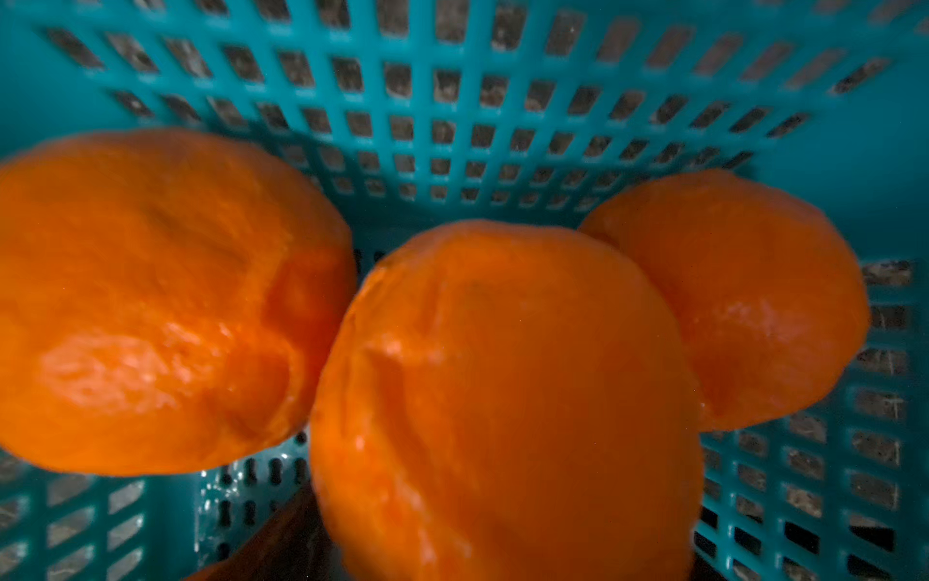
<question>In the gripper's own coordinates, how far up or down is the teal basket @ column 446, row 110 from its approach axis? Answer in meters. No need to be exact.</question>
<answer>Go 0.09 m up.</answer>
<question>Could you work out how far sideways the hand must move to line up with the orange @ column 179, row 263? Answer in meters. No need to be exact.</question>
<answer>Just about 0.05 m to the left.</answer>
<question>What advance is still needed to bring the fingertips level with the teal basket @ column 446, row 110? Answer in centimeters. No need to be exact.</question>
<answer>Approximately 3 cm.</answer>
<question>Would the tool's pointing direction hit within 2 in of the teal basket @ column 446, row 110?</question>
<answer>no</answer>
